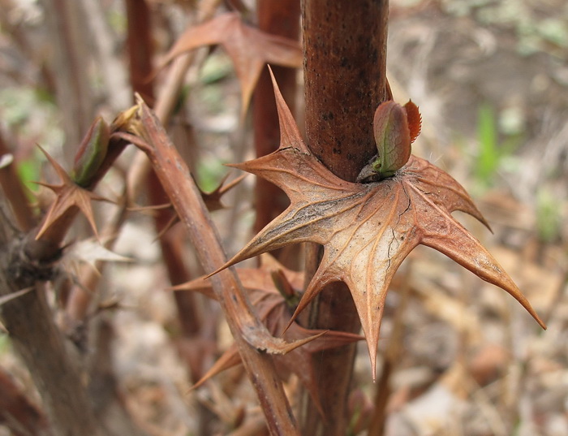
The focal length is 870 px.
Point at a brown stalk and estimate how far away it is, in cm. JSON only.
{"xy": [224, 278], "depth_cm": 5.4}
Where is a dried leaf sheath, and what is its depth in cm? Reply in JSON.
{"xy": [367, 224], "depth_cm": 4.9}
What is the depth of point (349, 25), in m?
0.05
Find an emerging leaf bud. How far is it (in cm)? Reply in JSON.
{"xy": [394, 135], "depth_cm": 4.7}
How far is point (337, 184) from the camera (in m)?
0.05
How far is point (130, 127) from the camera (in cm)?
5.5
